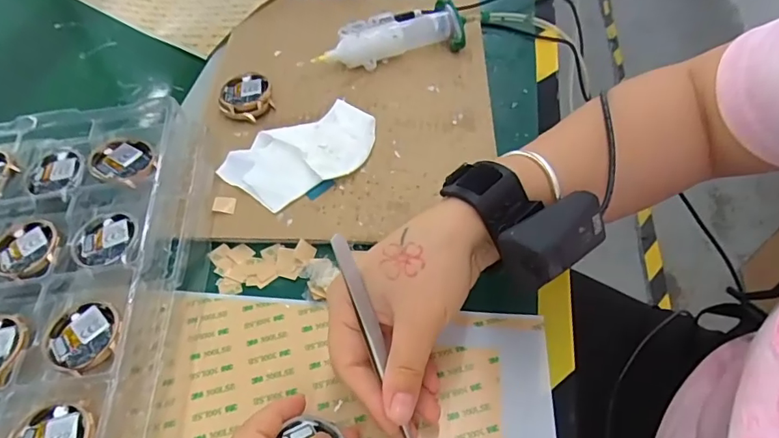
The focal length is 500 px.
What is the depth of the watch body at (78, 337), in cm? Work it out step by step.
Edges: (47, 334), (117, 334)
Real size ≈ 4.1 cm
Size in pixels = 117 − 47 = 70 px
Distance from the camera = focal length × real size / size in pixels = 500 × 4.1 / 70 = 29.3 cm
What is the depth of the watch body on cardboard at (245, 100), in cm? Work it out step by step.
Edges: (218, 100), (272, 100)
Real size ≈ 4.7 cm
Size in pixels = 272 − 218 = 54 px
Distance from the camera = focal length × real size / size in pixels = 500 × 4.7 / 54 = 43.5 cm
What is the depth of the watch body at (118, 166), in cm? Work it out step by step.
Edges: (88, 163), (155, 163)
Real size ≈ 4.9 cm
Size in pixels = 155 − 88 = 67 px
Distance from the camera = focal length × real size / size in pixels = 500 × 4.9 / 67 = 36.6 cm
